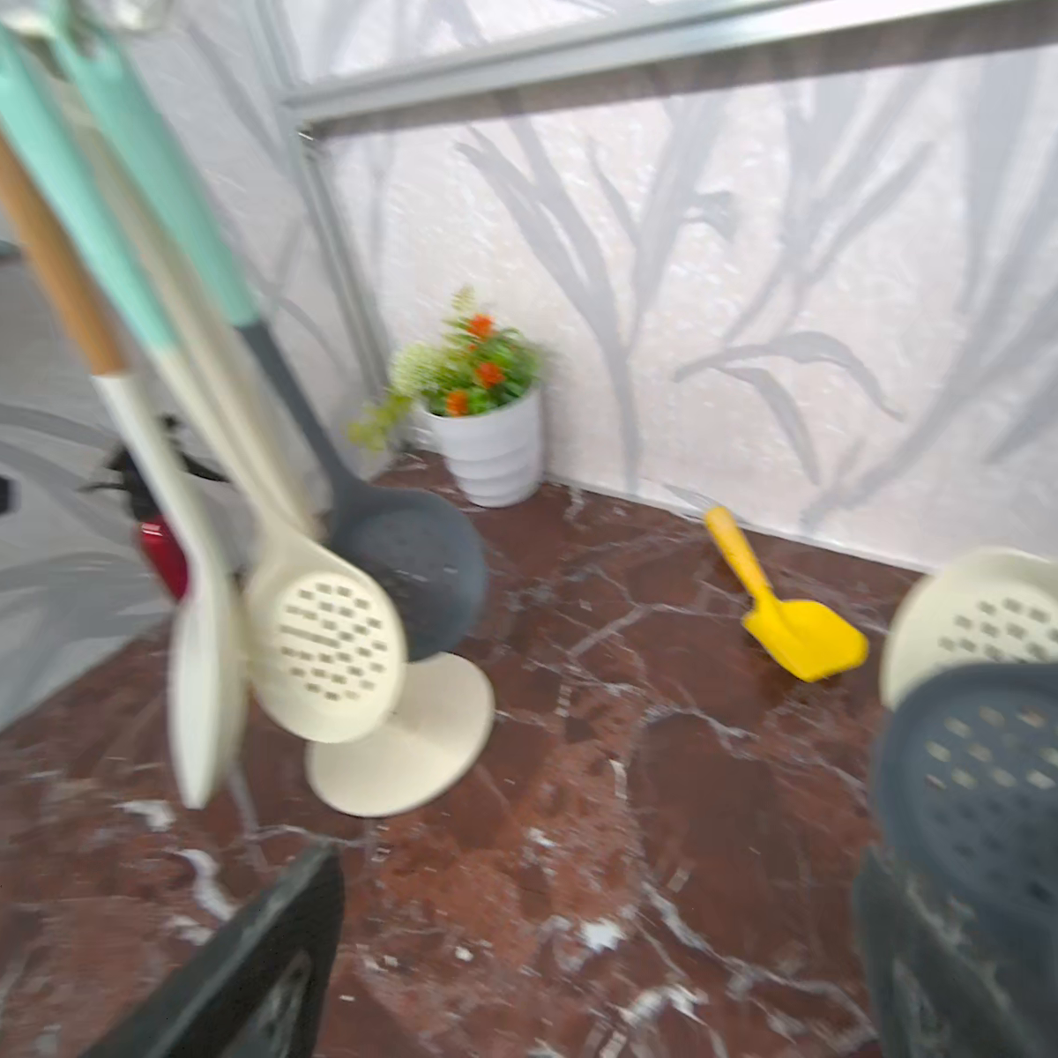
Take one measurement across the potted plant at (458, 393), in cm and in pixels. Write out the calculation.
Physical size ≈ 17.9 cm
Opposite edges: (398, 355), (541, 446)
Size in pixels = √((541 - 398)² + (446 - 355)²) = 169 px
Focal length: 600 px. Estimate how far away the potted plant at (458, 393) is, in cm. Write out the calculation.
Distance from the camera = focal length · physical size / size in pixels = 600 · 17.9 / 169 = 63.6 cm
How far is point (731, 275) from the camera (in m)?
0.520
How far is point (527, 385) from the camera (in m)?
0.638
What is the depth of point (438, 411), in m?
0.643
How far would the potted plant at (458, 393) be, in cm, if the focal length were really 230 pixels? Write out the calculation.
Distance from the camera = focal length · physical size / size in pixels = 230 · 17.9 / 169 = 24.4 cm
